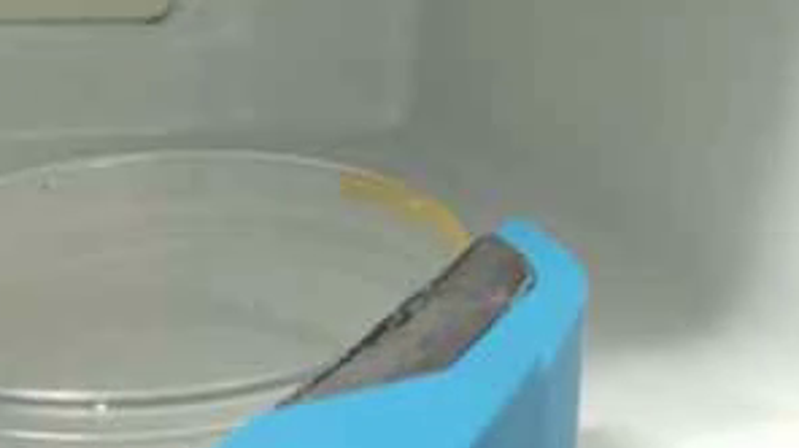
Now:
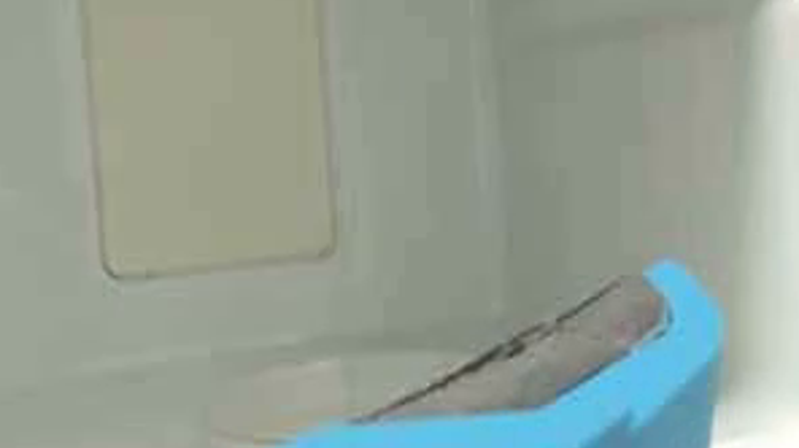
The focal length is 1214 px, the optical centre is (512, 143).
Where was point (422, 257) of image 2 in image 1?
[295, 39]
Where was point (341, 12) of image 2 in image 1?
out of view
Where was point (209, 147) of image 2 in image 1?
out of view
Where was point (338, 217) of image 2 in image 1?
out of view
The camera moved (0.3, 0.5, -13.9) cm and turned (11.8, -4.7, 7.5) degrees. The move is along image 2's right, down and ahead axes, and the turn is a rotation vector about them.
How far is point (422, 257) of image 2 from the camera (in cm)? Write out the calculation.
In image 1: (295, 39)
Lens distortion: small
Without the rotation = (295, 39) rotated by (-11.8, 4.7, -7.5) degrees = (400, 312)
Parallax in y = 312 - 257 = 55 px
Pixels from centre = 312 - 143 = 169 px
Depth = (focal length * move down - pixels from centre * move ahead) / parallax = (1214 * 0.5 - 169 * (-13.9)) / 55 = (607 - (-2349.1)) / 55 = 2956.1 / 55 = 53.7 cm
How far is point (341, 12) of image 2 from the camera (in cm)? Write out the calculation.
In image 1: out of view, so can't triangulate
Depth by eye: about 51.4 cm
